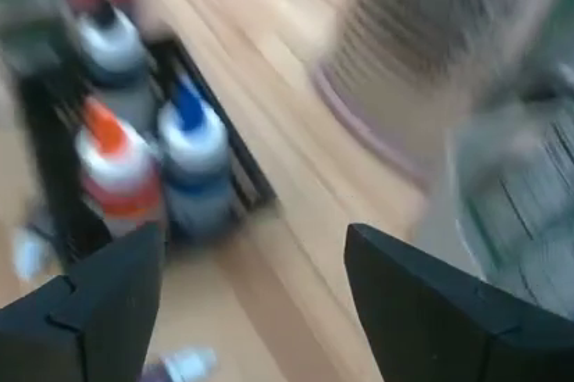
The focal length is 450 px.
### If this picture were projected onto a translucent screen, which side would the blue-capped bottle near <199, 191> be on for someone watching from behind it: left or right?
Right.

### After exchanging the two side halves of this picture, would the right half contain the blue-capped bottle near <199, 191>?
Yes.

